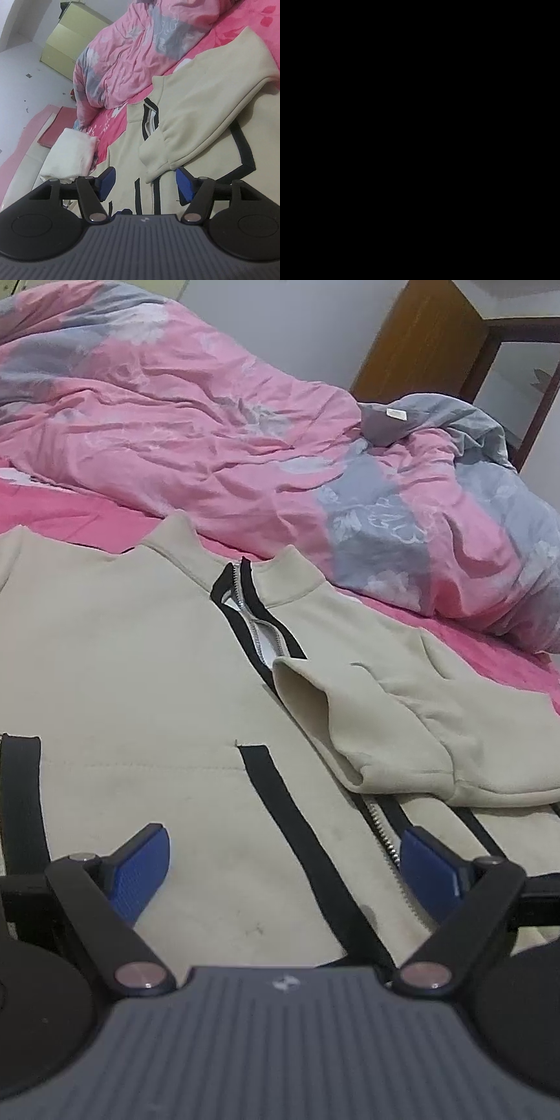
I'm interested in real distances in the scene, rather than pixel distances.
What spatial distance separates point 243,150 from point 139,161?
0.812 feet

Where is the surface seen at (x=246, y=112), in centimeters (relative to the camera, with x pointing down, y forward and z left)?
(-3.5, 17.7, -14.0)

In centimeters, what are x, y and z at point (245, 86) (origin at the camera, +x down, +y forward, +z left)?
(-6.9, 16.9, -13.8)

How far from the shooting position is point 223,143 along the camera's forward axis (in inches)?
7.63

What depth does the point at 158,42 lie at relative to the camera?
1.604ft

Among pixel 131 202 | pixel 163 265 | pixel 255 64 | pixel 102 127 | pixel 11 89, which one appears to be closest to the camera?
pixel 163 265

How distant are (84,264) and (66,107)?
75.95 inches

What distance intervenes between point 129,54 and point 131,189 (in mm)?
619

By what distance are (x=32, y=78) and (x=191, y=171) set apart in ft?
7.754

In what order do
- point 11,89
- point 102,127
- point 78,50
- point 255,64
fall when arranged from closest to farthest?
point 255,64
point 102,127
point 11,89
point 78,50

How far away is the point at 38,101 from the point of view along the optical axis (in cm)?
163.9

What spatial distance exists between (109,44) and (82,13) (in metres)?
1.461

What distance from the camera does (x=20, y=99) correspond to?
146.8 centimetres

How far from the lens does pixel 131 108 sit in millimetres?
528

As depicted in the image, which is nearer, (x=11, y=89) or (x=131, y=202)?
(x=131, y=202)

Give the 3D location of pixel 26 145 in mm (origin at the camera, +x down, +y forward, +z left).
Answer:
(58, 1246, 1069)

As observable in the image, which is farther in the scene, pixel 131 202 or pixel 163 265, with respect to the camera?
pixel 131 202

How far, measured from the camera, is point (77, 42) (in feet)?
5.913

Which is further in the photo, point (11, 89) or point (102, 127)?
point (11, 89)

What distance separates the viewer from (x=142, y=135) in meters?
0.425

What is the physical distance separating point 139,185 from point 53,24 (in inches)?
113.01

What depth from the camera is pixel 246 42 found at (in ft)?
0.687

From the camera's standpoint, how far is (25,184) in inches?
40.51
